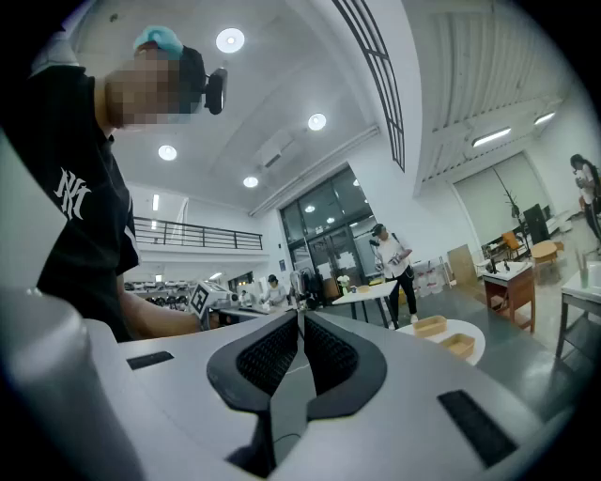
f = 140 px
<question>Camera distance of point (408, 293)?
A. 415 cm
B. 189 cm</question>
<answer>B</answer>
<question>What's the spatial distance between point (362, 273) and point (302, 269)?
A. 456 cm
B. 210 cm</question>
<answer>B</answer>
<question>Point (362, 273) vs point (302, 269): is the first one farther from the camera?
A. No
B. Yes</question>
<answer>A</answer>
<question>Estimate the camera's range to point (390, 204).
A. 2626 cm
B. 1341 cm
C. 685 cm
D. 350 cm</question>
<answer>D</answer>
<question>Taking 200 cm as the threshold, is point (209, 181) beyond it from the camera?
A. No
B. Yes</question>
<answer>B</answer>
